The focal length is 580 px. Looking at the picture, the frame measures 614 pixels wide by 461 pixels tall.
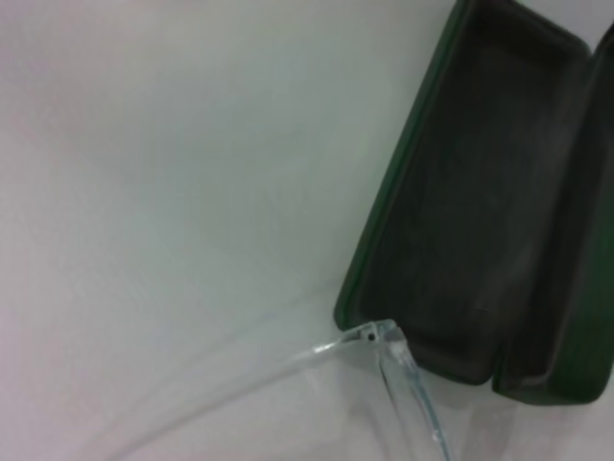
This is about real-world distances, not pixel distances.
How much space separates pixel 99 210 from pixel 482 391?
0.16 m

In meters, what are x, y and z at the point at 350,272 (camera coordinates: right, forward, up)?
(0.014, 0.222, -0.015)

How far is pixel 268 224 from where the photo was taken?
21.7cm

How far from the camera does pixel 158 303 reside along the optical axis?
203 mm

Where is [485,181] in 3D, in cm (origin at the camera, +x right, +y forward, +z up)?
(7.1, 24.1, 2.1)

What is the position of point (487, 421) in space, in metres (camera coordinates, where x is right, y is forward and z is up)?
(0.069, 0.231, -0.075)

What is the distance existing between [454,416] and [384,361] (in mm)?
36

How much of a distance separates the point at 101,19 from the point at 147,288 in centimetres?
9.8

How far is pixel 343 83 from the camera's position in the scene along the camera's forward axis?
0.23m

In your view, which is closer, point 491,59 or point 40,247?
point 40,247

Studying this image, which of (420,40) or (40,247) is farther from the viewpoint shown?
(420,40)

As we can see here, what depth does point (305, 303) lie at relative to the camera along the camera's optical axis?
0.22 m

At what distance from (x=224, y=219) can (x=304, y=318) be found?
4.7 cm

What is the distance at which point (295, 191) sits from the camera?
222 millimetres

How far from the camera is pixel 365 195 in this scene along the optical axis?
23.0cm

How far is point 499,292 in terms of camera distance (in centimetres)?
23.4

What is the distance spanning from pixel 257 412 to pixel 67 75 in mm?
136

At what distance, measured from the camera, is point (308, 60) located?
0.757ft

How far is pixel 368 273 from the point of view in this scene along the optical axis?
0.22 m

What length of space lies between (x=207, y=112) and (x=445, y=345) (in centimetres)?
12.6
